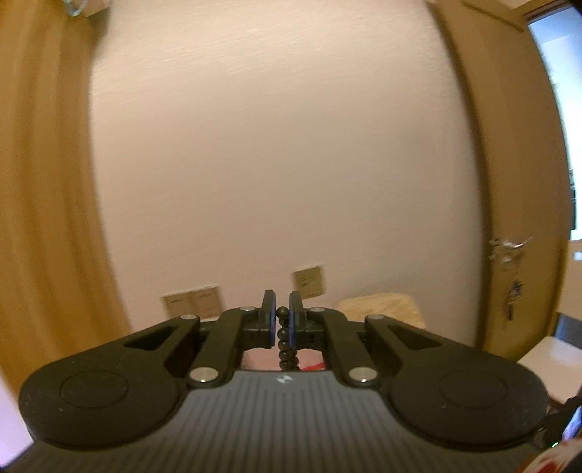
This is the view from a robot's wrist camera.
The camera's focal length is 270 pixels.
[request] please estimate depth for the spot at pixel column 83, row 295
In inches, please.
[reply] 19.1
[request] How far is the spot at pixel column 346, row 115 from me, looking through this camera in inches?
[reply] 29.0
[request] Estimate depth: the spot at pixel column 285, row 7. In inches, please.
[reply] 26.2
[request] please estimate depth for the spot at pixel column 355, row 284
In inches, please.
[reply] 31.4
